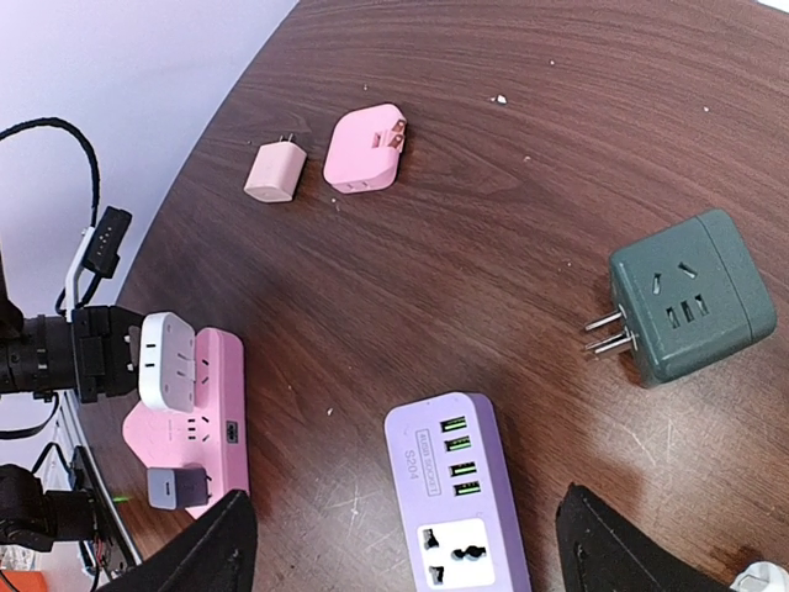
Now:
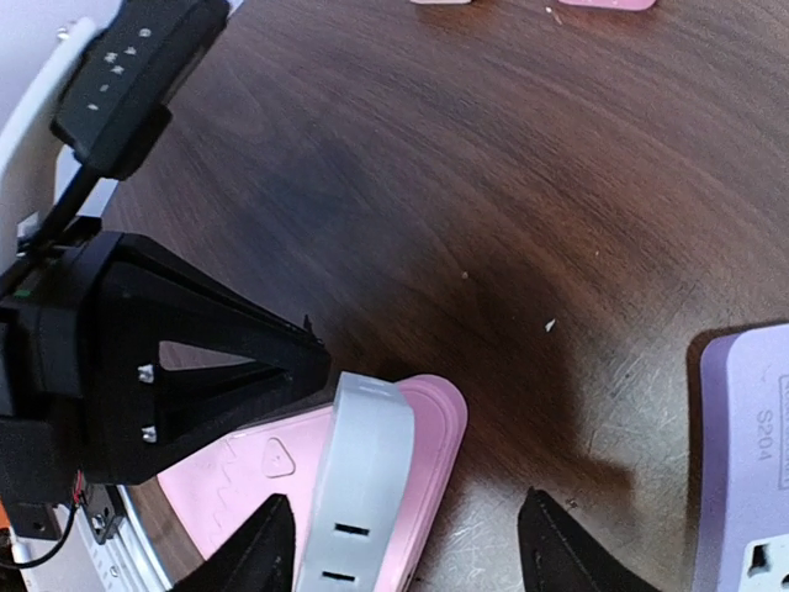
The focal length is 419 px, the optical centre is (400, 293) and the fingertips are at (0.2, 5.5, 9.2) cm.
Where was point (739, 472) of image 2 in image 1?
[401, 486]
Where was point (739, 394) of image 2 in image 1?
[392, 442]
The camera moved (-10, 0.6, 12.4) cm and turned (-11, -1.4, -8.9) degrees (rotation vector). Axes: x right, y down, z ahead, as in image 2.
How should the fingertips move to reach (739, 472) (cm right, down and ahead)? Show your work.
In image 1: (401, 486)
Lens distortion: too large to triangulate
Depth by eye ≈ 8.1 cm
Right of the camera ≈ 9.3 cm
Down from the camera ≈ 4.9 cm
Offset = (right, down, depth) - fingertips = (9.3, 4.9, 8.1) - (0.2, 5.5, 9.2) = (9.1, -0.6, -1.1) cm
If I closed now, would that point be between the fingertips? no
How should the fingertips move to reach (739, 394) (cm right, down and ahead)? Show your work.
In image 1: (392, 442)
Lens distortion: too large to triangulate
Depth by eye ≈ 8.6 cm
Right of the camera ≈ 9.3 cm
Down from the camera ≈ 2.7 cm
Offset = (right, down, depth) - fingertips = (9.3, 2.7, 8.6) - (0.2, 5.5, 9.2) = (9.1, -2.8, -0.6) cm
If I closed now, would that point be between the fingertips? no
